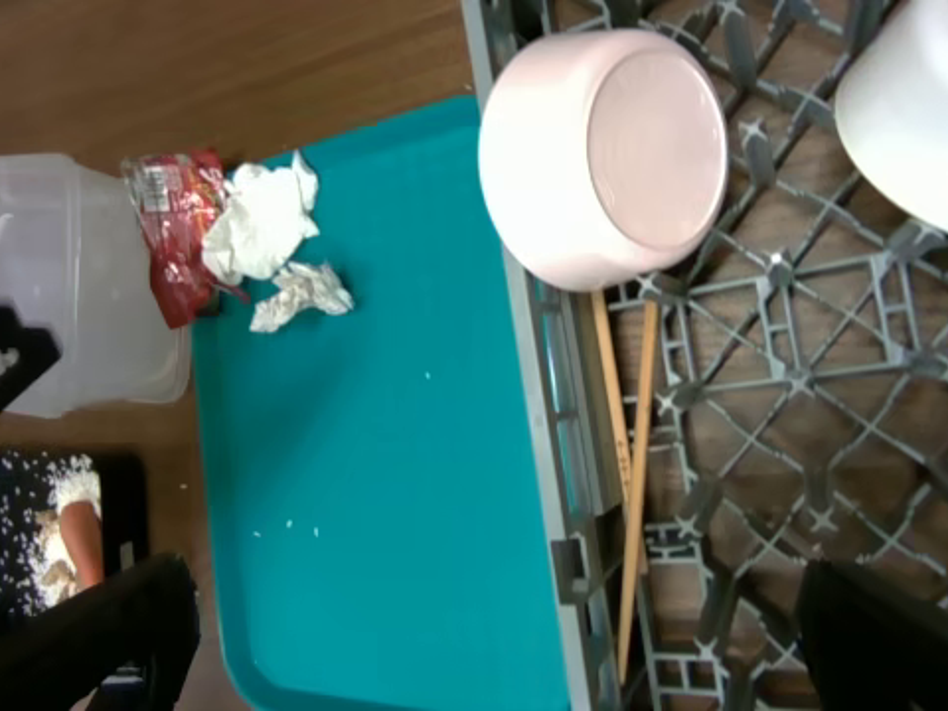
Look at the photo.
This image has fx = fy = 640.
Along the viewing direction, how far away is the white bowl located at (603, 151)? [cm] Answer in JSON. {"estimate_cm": 24.9}
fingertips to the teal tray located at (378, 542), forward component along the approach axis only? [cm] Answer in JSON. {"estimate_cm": 27.9}
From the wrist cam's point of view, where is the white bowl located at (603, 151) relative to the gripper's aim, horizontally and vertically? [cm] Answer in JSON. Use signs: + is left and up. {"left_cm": -4.0, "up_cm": 3.9}
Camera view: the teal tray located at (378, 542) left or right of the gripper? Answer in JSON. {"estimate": "left"}
